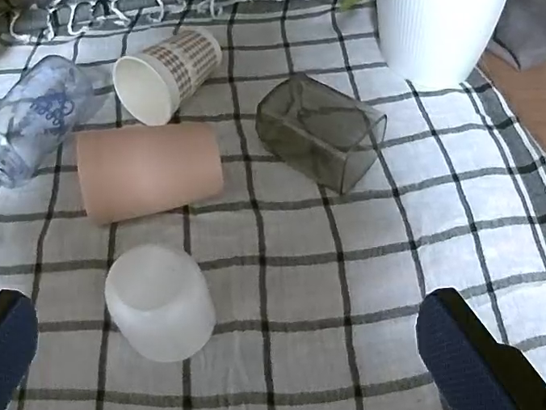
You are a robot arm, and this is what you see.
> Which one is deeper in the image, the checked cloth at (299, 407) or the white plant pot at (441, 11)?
The white plant pot
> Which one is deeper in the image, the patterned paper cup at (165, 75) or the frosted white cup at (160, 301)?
The patterned paper cup
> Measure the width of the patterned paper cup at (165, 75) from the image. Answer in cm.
About 6 centimeters
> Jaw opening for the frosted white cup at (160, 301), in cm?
About 6 centimeters
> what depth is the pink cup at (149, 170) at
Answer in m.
About 0.37 meters
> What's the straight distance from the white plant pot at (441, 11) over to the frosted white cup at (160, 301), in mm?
About 339 millimeters
